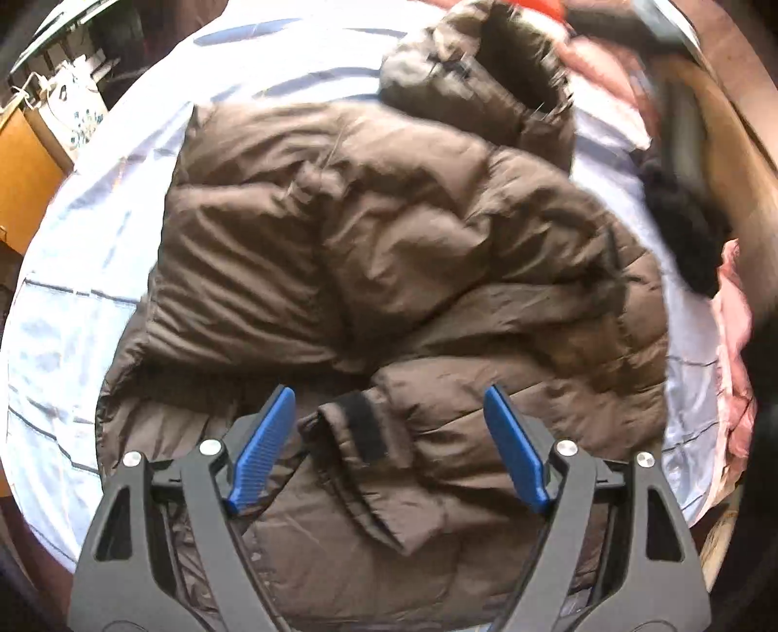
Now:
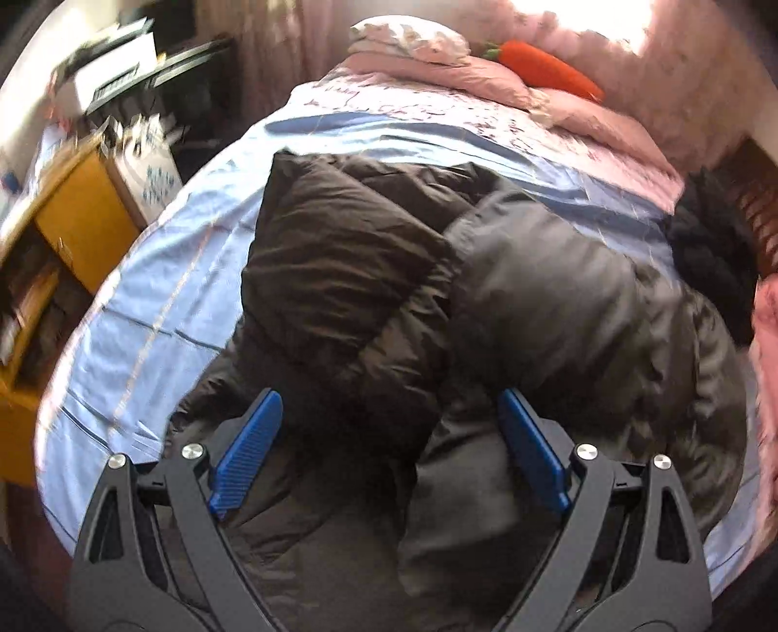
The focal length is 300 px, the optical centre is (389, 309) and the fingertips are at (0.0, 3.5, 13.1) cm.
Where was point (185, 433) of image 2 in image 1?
[117, 420]
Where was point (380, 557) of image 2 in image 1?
[342, 521]
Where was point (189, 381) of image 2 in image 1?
[110, 349]
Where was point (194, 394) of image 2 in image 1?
[114, 367]
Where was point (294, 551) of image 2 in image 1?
[257, 528]
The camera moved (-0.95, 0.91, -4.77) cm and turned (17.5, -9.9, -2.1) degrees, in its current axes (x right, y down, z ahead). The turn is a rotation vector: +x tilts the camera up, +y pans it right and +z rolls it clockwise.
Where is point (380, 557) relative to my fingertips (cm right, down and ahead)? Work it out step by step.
Match in image 1: (342, 521)
Lens distortion: too large to triangulate
Depth by eye ≈ 16.2 cm
Right of the camera ≈ -0.7 cm
Down from the camera ≈ 18.0 cm
Offset = (right, down, depth) - fingertips = (-0.7, 18.0, 16.2) - (0.0, 3.5, 13.1) = (-0.7, 14.5, 3.1) cm
Would closing now pinch that exact spot? no
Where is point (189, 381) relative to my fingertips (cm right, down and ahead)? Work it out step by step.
Match in image 1: (110, 349)
Lens distortion: too large to triangulate
Depth by eye ≈ 23.3 cm
Right of the camera ≈ -19.1 cm
Down from the camera ≈ 6.9 cm
Offset = (right, down, depth) - fingertips = (-19.1, 6.9, 23.3) - (0.0, 3.5, 13.1) = (-19.1, 3.4, 10.2) cm
Would closing now pinch that exact spot? no
